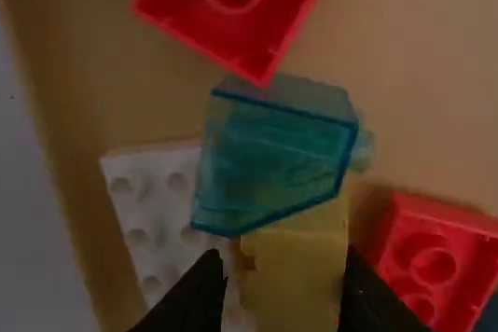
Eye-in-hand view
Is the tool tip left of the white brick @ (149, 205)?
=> no
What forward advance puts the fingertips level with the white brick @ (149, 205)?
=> 2.0 centimetres
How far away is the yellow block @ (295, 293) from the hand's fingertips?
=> 1.4 centimetres
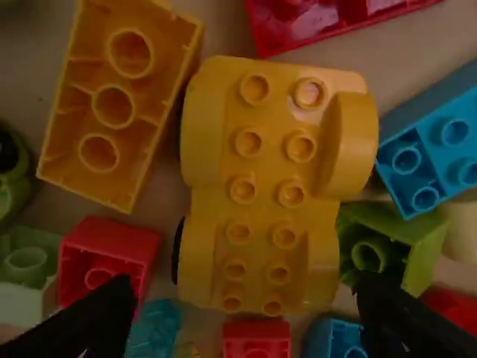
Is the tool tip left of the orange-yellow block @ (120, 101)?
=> no
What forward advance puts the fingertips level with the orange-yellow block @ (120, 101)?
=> 2.3 centimetres
